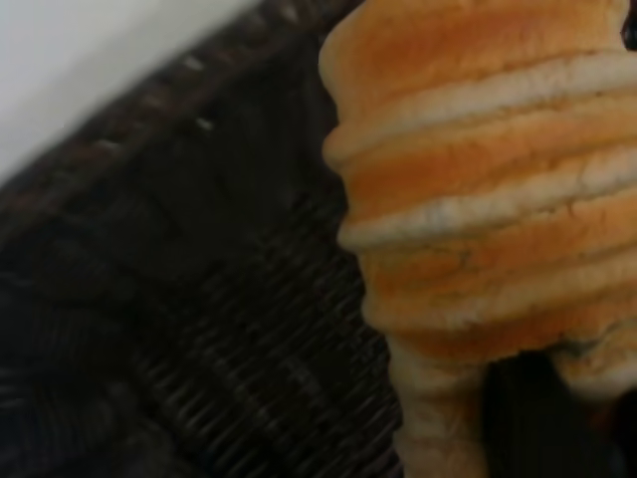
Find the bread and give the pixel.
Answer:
(478, 180)

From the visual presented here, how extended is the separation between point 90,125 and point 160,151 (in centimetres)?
3.2

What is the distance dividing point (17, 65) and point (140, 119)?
0.185 ft

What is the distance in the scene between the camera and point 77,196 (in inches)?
10.19

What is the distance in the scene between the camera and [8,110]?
0.852 feet

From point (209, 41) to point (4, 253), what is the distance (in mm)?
125

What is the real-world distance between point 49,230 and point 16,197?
0.019 m

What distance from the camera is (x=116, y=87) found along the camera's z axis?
0.266m

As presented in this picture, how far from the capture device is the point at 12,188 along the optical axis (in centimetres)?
25.5

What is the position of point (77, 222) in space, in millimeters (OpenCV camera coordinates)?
(-104, -10, 257)

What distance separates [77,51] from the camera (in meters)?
0.265

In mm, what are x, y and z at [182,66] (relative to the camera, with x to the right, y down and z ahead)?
(-63, -80, 271)

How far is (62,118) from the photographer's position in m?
0.262

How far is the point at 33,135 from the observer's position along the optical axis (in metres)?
0.260

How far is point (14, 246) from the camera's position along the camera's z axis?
253mm
